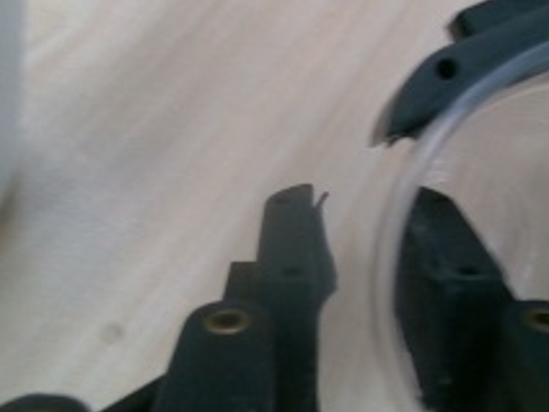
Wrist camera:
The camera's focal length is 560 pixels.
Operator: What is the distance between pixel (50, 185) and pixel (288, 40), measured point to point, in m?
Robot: ~0.120 meters
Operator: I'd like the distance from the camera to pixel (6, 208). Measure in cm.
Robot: ~16.5 centimeters
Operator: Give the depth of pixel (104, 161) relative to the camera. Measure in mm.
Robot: ~184 millimeters
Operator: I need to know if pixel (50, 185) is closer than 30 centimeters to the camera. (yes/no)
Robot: yes
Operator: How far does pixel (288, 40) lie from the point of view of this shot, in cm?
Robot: ~24.1 centimeters
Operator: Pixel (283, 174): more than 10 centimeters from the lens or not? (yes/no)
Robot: yes
